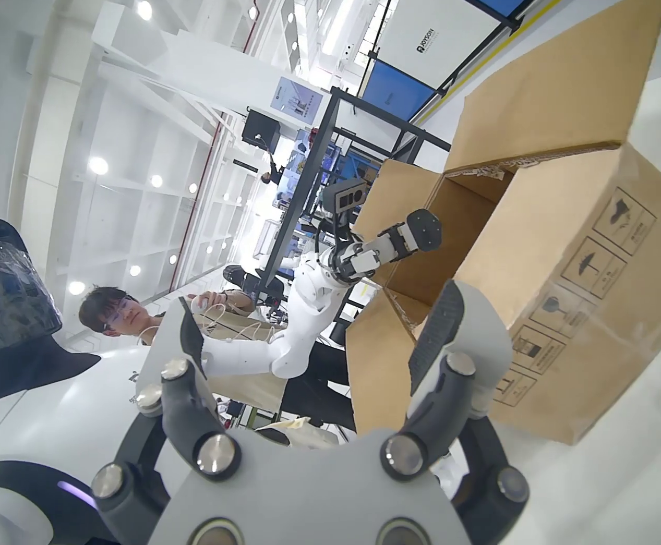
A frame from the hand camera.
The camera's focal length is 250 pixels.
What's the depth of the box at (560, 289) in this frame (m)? approximately 0.182 m
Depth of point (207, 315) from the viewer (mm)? approximately 1036 mm
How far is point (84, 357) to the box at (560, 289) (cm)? approximately 62.3 cm
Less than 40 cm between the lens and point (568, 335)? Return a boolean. true
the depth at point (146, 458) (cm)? approximately 6.3 cm
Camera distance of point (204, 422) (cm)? approximately 6.3 cm
